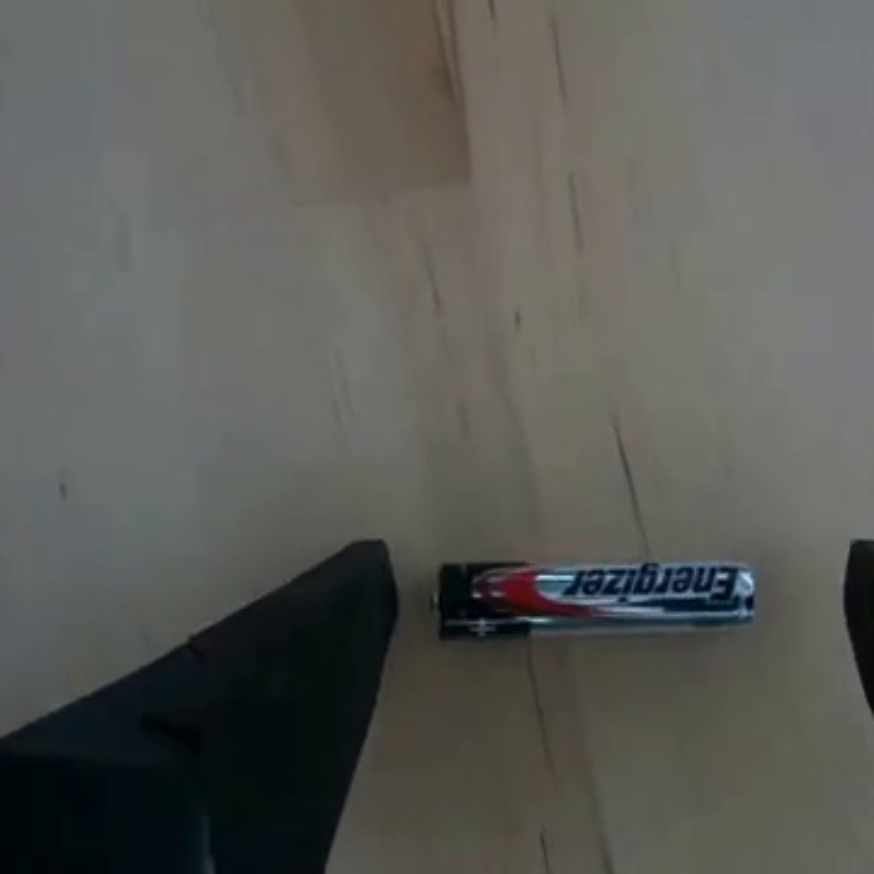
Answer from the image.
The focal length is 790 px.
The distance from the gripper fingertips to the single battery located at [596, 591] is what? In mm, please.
4 millimetres
